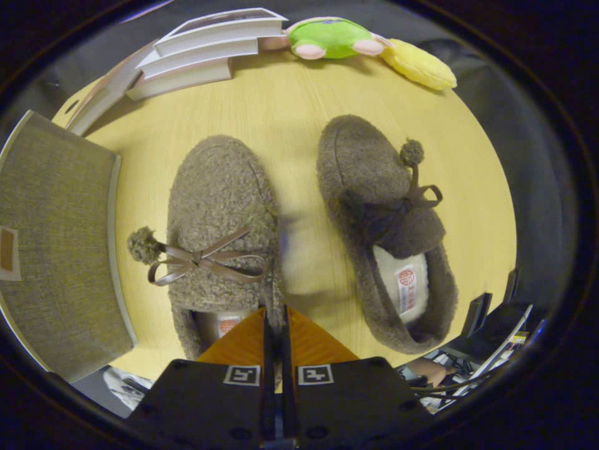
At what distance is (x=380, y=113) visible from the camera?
0.22m

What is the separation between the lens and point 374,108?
224 millimetres

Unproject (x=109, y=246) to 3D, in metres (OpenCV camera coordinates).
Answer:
(-0.202, 0.024, 0.147)

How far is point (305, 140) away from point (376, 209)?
0.13 meters

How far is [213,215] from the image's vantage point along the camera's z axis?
130mm

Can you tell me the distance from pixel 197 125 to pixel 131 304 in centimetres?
24.2

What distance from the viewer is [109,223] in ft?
0.49

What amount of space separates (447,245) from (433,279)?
0.10 m

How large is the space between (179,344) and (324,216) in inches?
8.34

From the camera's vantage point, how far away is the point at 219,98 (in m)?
0.20

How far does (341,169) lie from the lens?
0.14 meters

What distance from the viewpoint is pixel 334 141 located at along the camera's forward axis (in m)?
0.14

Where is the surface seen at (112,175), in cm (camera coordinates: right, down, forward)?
(-21.4, -7.1, 15.6)

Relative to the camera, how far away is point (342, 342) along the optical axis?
0.17 m

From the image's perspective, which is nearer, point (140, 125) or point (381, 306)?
point (381, 306)

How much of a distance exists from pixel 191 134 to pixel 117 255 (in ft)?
0.58

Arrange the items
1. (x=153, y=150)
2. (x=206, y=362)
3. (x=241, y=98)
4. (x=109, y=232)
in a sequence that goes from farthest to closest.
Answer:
1. (x=241, y=98)
2. (x=153, y=150)
3. (x=109, y=232)
4. (x=206, y=362)

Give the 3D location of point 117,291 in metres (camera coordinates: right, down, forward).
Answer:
(-0.194, 0.081, 0.143)

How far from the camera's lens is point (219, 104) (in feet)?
0.64

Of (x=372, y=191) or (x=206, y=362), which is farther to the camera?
(x=372, y=191)

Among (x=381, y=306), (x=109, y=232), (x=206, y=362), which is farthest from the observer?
(x=109, y=232)

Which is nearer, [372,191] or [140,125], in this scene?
[372,191]
